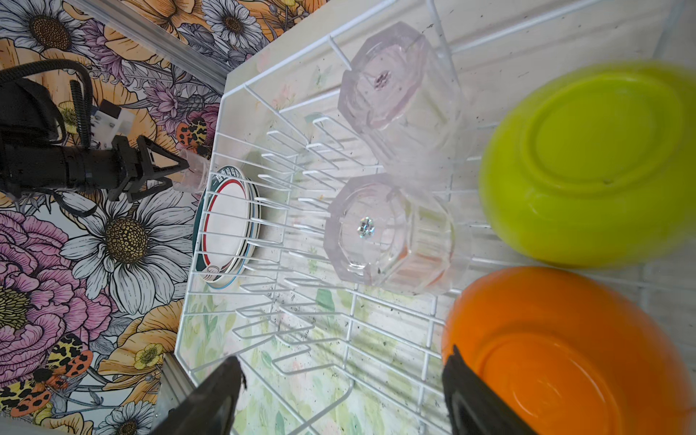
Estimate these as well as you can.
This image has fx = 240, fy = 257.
<question>From the middle of the image, which direction, right or left, should a sideways sweep go so that it meets the orange bowl seen at (576, 358) on its way to the border?</question>
<answer>right</answer>
<question>If each half of the frame held a separate inventory, which half's inventory, right or left, would be missing the lime-green bowl seen at (588, 175)?</question>
<answer>left</answer>
